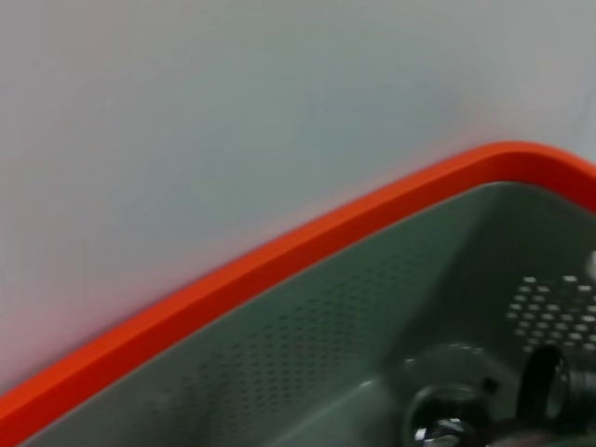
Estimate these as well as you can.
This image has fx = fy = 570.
The camera sees the spot at <426, 223> at a depth of 13.0 inches.
The spot at <153, 275> lies at roughly 9.9 inches from the camera.
Measured point to point, the spot at <66, 329> and the spot at <153, 275> are 1.6 inches apart.
Of the spot at <66, 329> and the spot at <27, 238>, the one sitting further away is the spot at <66, 329>.
From the viewpoint of this photo, the spot at <330, 80> is 9.4 inches away.
Of the spot at <510, 141> and the spot at <38, 162>, the more distant from the viewpoint is the spot at <510, 141>.
Straight-line distance, the spot at <426, 223> to the spot at <27, 238>: 8.4 inches.
